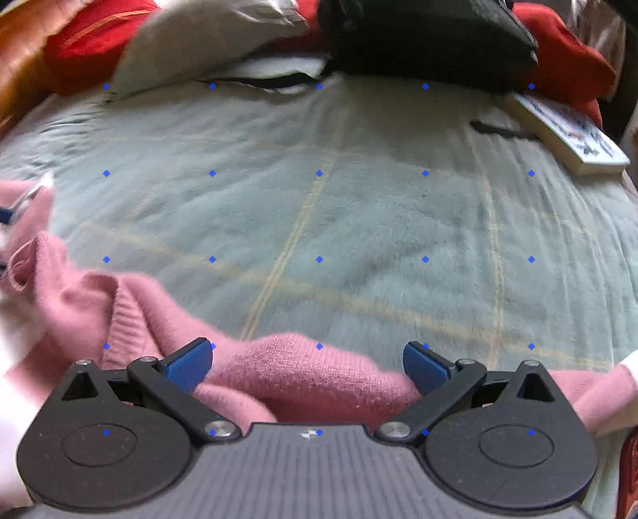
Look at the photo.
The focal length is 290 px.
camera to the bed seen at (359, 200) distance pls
Estimated at 0.239 metres.

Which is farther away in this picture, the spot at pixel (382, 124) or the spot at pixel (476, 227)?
The more distant is the spot at pixel (382, 124).

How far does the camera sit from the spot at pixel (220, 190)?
Depth: 0.250 metres.

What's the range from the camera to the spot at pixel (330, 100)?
Maybe 0.345 metres.

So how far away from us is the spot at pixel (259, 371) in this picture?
It's about 0.127 metres away.

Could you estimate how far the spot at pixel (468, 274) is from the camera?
Around 0.200 metres.

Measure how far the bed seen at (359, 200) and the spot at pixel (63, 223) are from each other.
Close to 0.319 metres.

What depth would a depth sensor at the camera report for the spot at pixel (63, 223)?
Depth: 0.247 metres.

